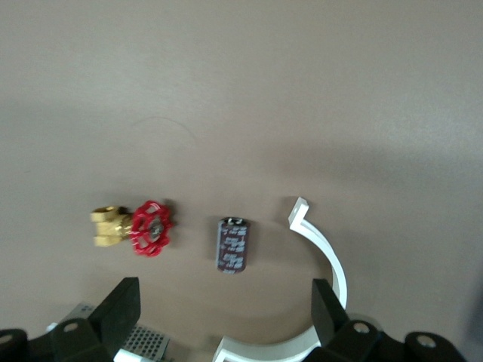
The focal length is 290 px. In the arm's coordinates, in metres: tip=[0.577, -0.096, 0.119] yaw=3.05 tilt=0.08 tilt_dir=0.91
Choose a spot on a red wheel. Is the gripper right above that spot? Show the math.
Red wheel: pixel (144, 228)
Spot straight below the gripper: (237, 234)
Error right in the picture ≈ -0.080 m
Error up in the picture ≈ 0.011 m
Picture right, in the arm's axes = (cos(yaw), sin(yaw)) = (cos(3.05), sin(3.05)) = (-0.996, 0.091)
Picture up, in the arm's axes = (-sin(yaw), cos(yaw)) = (-0.091, -0.996)
Move = error right * picture right + error up * picture up = -0.080 * (-0.996, 0.091) + 0.011 * (-0.091, -0.996) = (0.079, -0.018) m
Target = tip + move = (0.577, -0.096) + (0.079, -0.018) = (0.656, -0.114) m
Distance to move = sqrt(0.079^2 + (-0.018)^2) = 0.081 m
Lined up (within 0.02 m)? 0.081 >= 0.02, so no
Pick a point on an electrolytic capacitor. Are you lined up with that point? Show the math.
Electrolytic capacitor: pixel (235, 246)
Spot straight below the gripper: (237, 234)
Error right in the picture ≈ -0.002 m
Error up in the picture ≈ -0.010 m
Picture right, in the arm's axes = (cos(yaw), sin(yaw)) = (cos(3.05), sin(3.05)) = (-0.996, 0.091)
Picture up, in the arm's axes = (-sin(yaw), cos(yaw)) = (-0.091, -0.996)
Move = error right * picture right + error up * picture up = -0.002 * (-0.996, 0.091) + (-0.010) * (-0.091, -0.996) = (0.003, 0.010) m
Target = tip + move = (0.577, -0.096) + (0.003, 0.010) = (0.580, -0.086) m
Distance to move = sqrt(0.003^2 + 0.010^2) = 0.010 m
Lined up (within 0.02 m)? 0.010 < 0.02, so yes
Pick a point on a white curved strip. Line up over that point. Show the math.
White curved strip: pixel (326, 253)
Spot straight below the gripper: (237, 234)
Error right in the picture ≈ 0.081 m
Error up in the picture ≈ -0.018 m
Picture right, in the arm's axes = (cos(yaw), sin(yaw)) = (cos(3.05), sin(3.05)) = (-0.996, 0.091)
Picture up, in the arm's axes = (-sin(yaw), cos(yaw)) = (-0.091, -0.996)
Move = error right * picture right + error up * picture up = 0.081 * (-0.996, 0.091) + (-0.018) * (-0.091, -0.996) = (-0.079, 0.025) m
Target = tip + move = (0.577, -0.096) + (-0.079, 0.025) = (0.498, -0.071) m
Distance to move = sqrt((-0.079)^2 + 0.025^2) = 0.083 m
Already lined up (within 0.02 m)? 0.083 >= 0.02, so no
